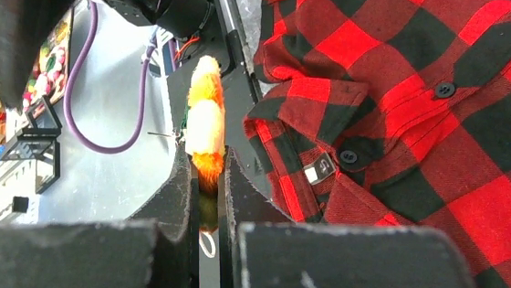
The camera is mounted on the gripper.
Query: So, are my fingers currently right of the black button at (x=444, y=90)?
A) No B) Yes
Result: A
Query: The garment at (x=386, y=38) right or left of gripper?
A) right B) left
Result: A
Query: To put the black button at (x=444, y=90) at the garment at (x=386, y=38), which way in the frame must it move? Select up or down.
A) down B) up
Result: B
